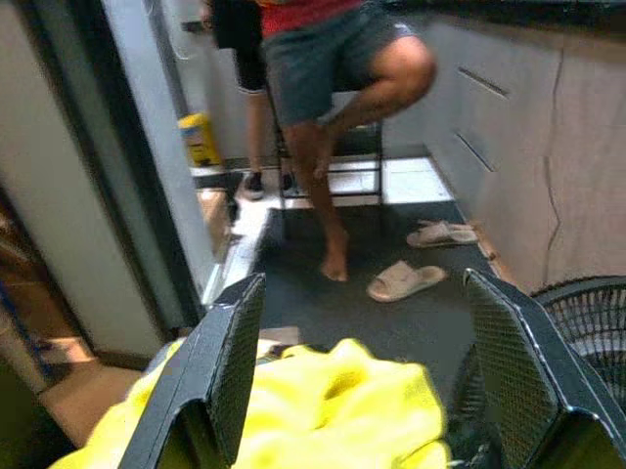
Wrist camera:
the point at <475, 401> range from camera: 42 centimeters.
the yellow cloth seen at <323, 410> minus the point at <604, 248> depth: -52 centimeters.
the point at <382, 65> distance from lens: 104 centimeters.
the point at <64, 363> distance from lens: 107 centimeters.
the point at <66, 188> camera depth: 81 centimeters.
